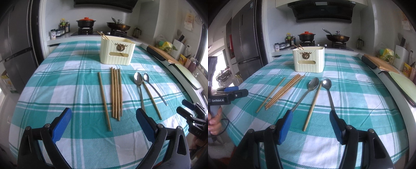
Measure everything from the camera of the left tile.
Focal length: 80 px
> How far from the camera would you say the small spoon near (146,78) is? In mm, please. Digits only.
324
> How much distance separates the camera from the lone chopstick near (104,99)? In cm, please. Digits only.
23
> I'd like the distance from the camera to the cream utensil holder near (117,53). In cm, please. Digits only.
35
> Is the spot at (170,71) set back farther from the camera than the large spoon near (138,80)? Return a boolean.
True
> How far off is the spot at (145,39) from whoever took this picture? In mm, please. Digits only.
933
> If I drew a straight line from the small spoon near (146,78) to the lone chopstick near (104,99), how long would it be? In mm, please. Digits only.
224
